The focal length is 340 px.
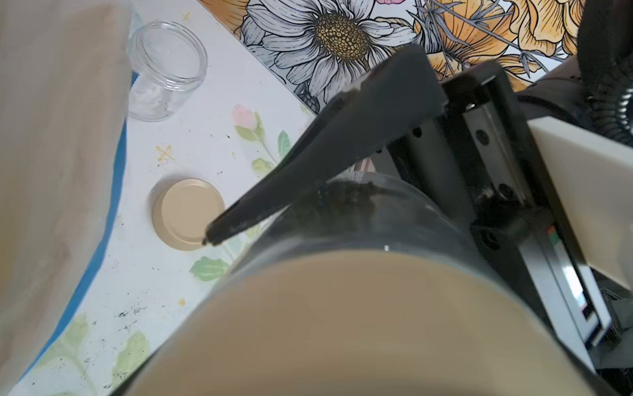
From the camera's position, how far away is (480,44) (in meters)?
0.54

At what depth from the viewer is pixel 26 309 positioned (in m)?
0.13

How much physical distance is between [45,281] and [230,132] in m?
0.44

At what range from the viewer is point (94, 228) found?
0.14 m

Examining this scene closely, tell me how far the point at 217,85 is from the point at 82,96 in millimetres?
421

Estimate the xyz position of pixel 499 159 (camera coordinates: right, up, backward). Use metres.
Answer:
(0.066, 0.013, -0.115)

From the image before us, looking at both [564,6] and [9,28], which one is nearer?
[9,28]

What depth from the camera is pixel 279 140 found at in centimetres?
61.1

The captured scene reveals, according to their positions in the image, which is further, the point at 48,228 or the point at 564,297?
the point at 48,228

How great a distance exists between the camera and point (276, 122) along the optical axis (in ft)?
2.03

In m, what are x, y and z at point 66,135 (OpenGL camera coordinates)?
(-0.107, 0.027, -0.166)

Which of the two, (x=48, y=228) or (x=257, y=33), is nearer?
(x=48, y=228)

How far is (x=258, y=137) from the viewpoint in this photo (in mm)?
582

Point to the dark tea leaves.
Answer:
(347, 193)

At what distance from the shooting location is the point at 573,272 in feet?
0.38

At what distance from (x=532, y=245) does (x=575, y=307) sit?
0.03 metres

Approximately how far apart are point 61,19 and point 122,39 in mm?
39

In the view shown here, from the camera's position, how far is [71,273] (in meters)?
0.13
